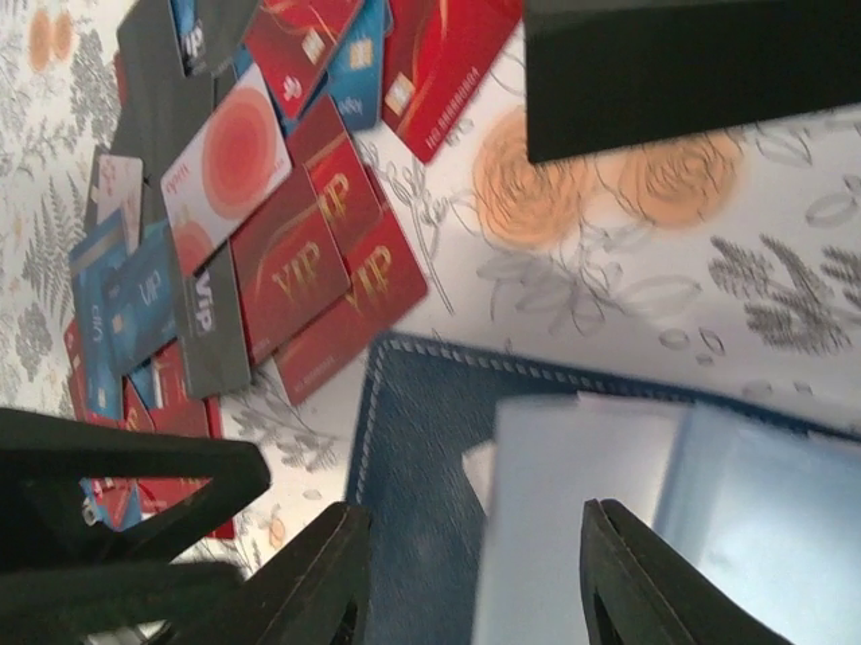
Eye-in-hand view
Quick one: left or right to line the gripper up with the black card located at column 209, row 315?
A. right
B. left
=> B
To place the black card located at column 209, row 315 at the large red card located at column 299, row 27, would a person move it down or up in the picture?
A. up
B. down
=> A
To line up with the large red card located at column 299, row 27, should the gripper sidestep left or right?
A. right
B. left
=> B
Would the fingertips undershoot the large red card located at column 299, row 27 if the gripper advanced 30 centimeters?
A. Yes
B. No
=> B
